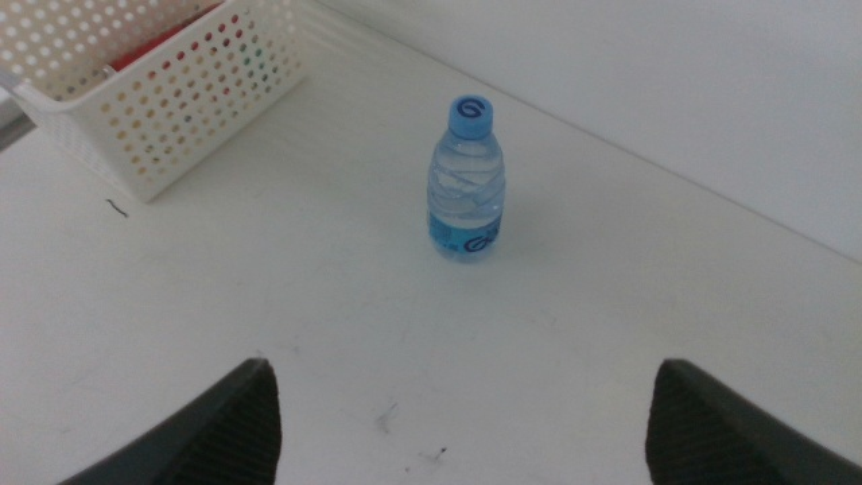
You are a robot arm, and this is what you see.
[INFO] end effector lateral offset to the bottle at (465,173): Right 1.8 cm
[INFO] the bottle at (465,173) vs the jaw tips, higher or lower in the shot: Higher
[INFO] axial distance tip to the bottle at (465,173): 36.2 cm
